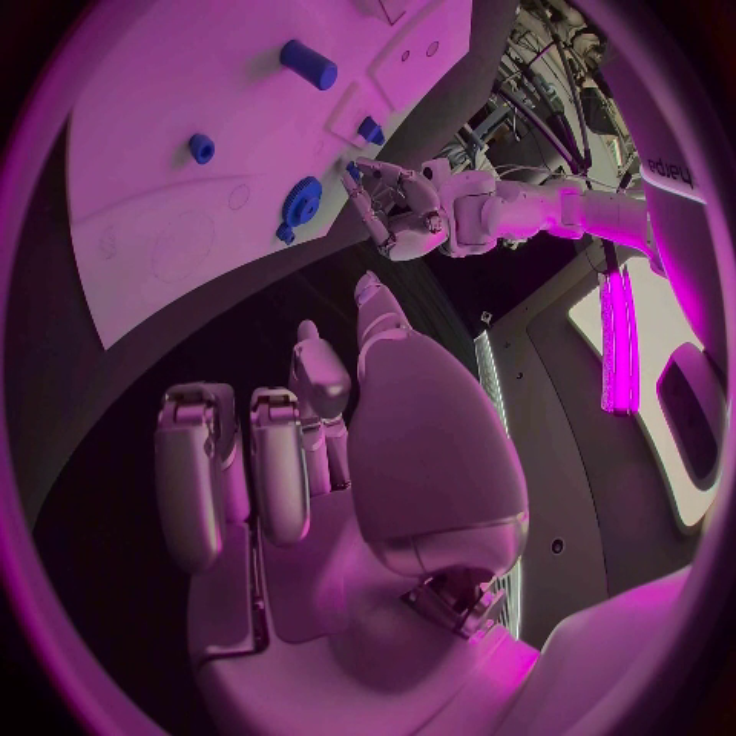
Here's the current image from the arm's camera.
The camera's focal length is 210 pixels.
distance camera to the spot at x=350, y=135 (m): 0.19
estimated depth of the spot at x=184, y=256 (m): 0.14
Distance (the spot at x=184, y=256, the spot at x=483, y=293) (m): 3.41
estimated 3D distance, the spot at x=485, y=281 to the spot at x=301, y=212 (m): 3.21
